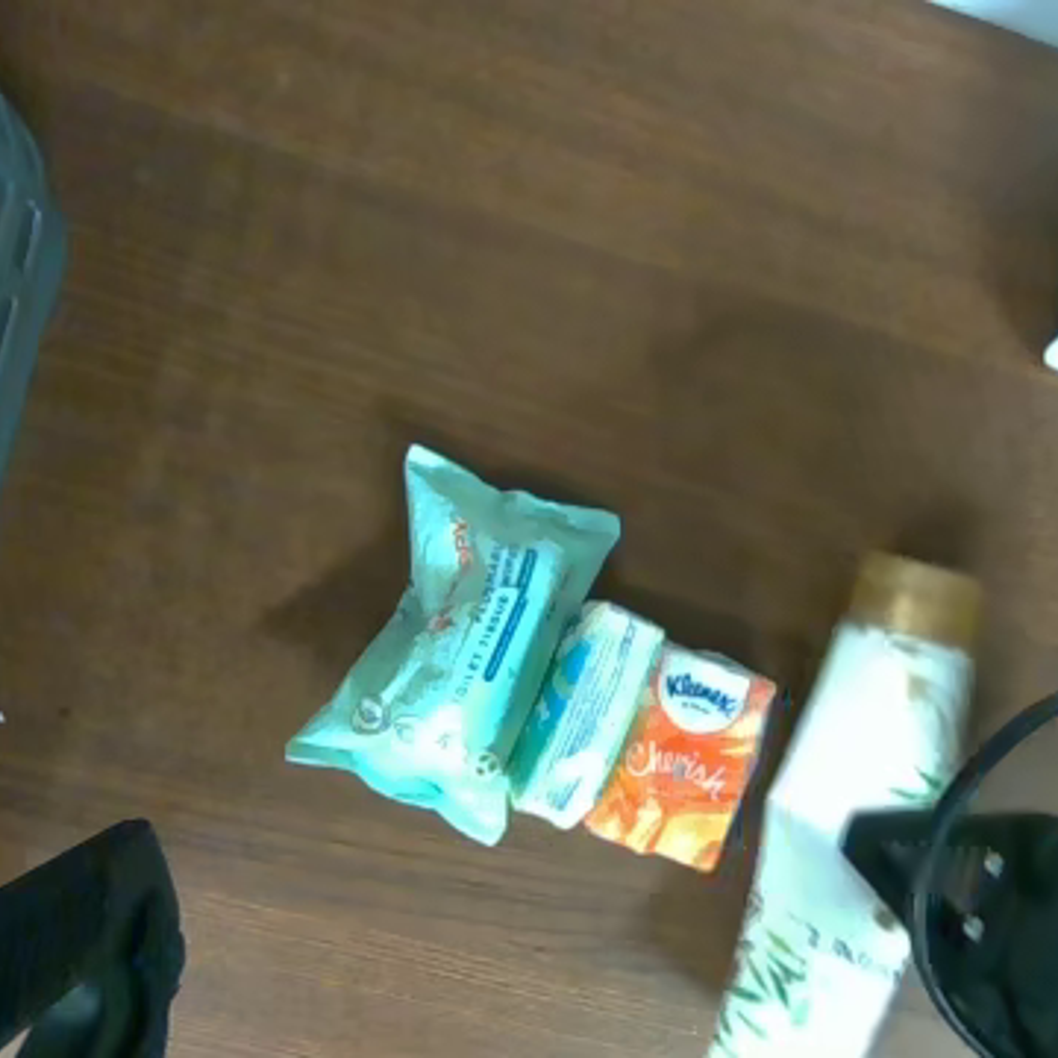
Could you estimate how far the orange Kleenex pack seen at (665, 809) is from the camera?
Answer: 346 millimetres
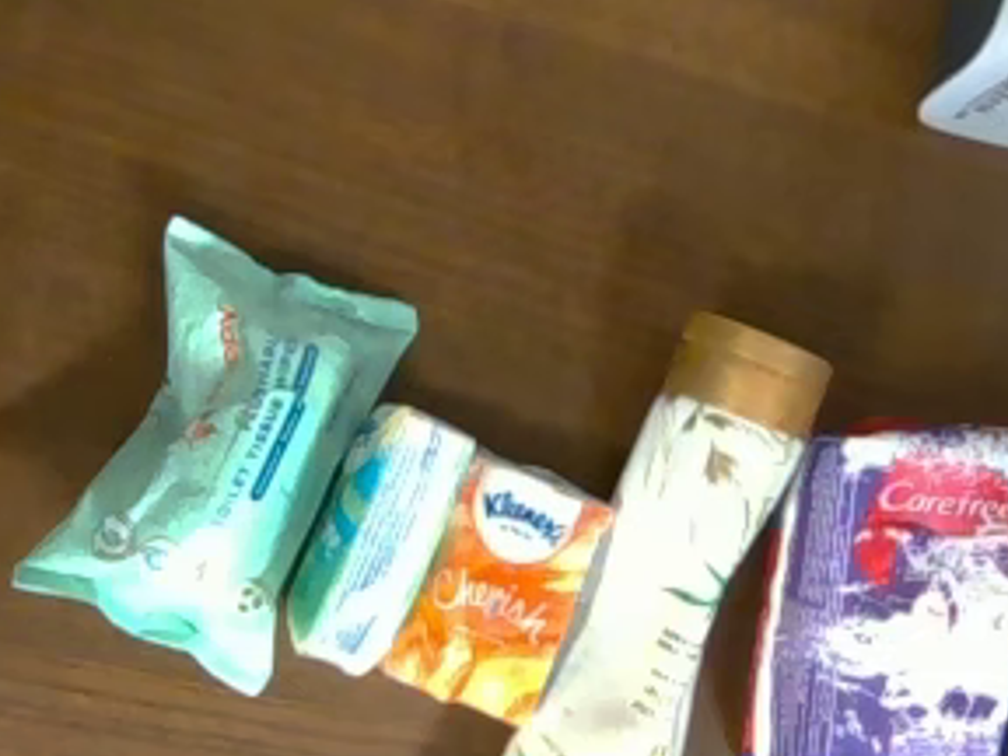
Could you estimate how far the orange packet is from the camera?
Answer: 347 millimetres
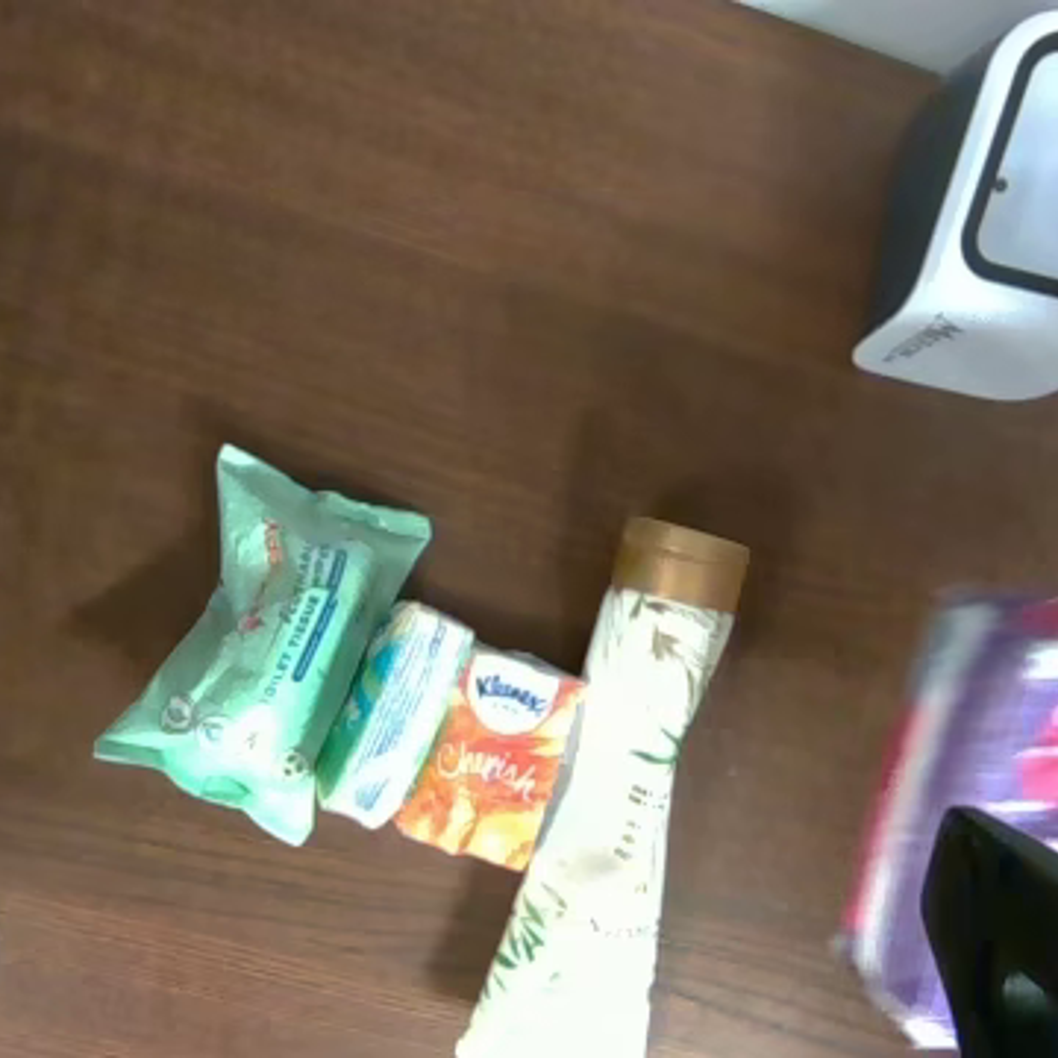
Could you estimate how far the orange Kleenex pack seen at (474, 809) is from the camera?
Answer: 346 millimetres
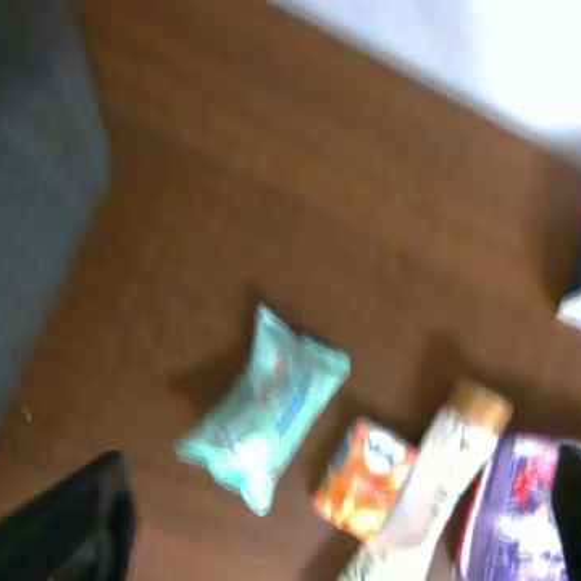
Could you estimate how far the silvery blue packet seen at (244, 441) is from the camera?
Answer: 361 millimetres
